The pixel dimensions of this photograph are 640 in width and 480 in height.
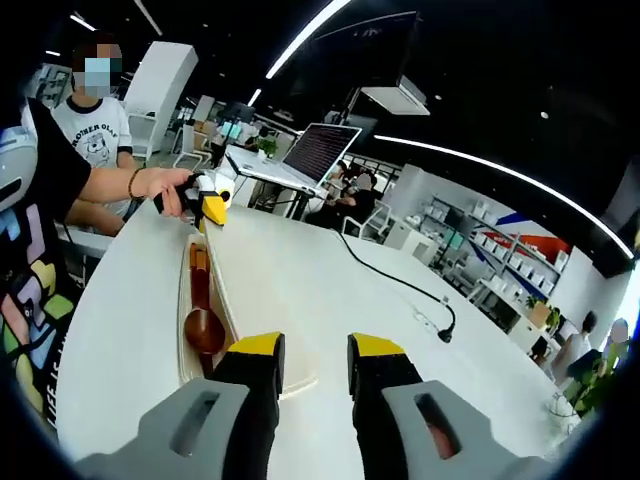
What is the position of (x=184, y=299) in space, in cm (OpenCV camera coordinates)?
(-15.2, 6.8, 20.2)

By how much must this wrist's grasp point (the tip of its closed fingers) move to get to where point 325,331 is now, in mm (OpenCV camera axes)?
(0, 69, 142)

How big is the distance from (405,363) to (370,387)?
2.2 centimetres

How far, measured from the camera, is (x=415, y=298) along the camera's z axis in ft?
1.72

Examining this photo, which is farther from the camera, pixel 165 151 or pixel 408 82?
pixel 165 151

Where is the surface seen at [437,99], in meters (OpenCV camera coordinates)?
(1.927, -2.253, 2.416)

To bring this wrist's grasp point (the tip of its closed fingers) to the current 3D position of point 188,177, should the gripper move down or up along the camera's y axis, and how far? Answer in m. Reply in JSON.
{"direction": "up", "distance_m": 0.155}

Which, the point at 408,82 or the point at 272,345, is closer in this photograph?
the point at 272,345

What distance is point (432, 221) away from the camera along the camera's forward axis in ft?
14.28

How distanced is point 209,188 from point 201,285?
14.1 centimetres

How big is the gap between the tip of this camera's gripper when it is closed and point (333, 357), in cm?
13.4

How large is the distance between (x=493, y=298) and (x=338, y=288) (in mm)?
3470

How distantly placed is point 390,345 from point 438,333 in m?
0.40

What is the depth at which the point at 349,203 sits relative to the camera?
225.8cm

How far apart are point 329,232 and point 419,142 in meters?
4.46

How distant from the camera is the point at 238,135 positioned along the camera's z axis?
316.4 centimetres

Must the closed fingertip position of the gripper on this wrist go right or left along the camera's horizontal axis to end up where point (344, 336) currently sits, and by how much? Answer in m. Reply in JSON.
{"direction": "right", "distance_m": 0.028}

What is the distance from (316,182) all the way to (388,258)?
39.4 centimetres

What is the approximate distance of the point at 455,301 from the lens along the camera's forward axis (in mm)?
669

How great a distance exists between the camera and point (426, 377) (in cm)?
24.2

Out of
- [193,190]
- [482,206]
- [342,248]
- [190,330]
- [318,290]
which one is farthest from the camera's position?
[482,206]

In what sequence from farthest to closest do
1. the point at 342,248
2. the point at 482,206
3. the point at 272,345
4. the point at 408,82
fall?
1. the point at 482,206
2. the point at 408,82
3. the point at 342,248
4. the point at 272,345

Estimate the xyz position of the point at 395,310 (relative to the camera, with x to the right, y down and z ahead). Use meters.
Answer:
(0.167, 0.149, 0.412)

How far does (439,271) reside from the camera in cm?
351.4

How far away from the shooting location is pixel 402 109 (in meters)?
2.83

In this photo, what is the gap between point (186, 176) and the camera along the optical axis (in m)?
0.28

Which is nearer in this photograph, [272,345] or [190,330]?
[272,345]
